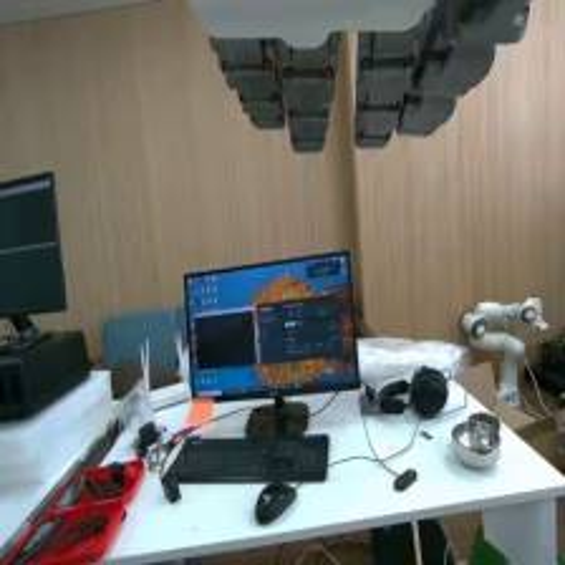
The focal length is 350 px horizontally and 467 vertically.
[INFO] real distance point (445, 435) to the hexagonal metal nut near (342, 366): hexagonal metal nut not found
[INFO] dist point (485, 205) to point (198, 46): 2.41 metres
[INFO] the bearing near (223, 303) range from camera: not in this picture
